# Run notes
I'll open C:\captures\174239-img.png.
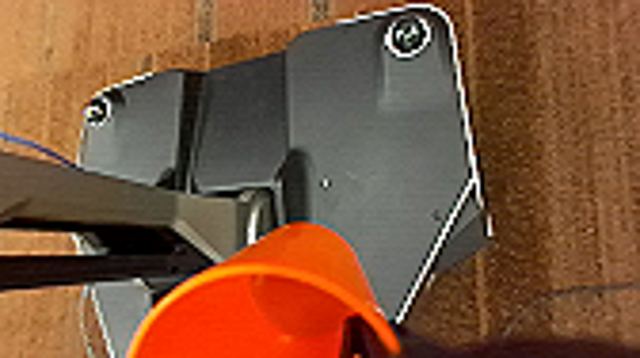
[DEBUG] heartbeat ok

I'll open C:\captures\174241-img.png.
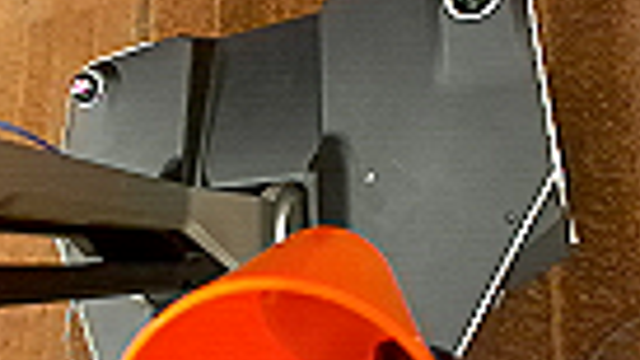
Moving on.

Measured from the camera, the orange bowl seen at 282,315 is 0.155 m away.
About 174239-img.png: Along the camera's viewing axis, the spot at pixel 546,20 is 0.655 m out.
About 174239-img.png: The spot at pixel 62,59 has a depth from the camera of 1.077 m.
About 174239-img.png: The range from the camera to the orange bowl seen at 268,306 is 0.154 m.
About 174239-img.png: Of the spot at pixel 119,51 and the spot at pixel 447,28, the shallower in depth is the spot at pixel 447,28.
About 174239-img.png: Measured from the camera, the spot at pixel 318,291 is 0.155 m away.
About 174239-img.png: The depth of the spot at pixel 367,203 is 0.433 m.
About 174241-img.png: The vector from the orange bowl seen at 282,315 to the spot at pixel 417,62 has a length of 0.360 m.
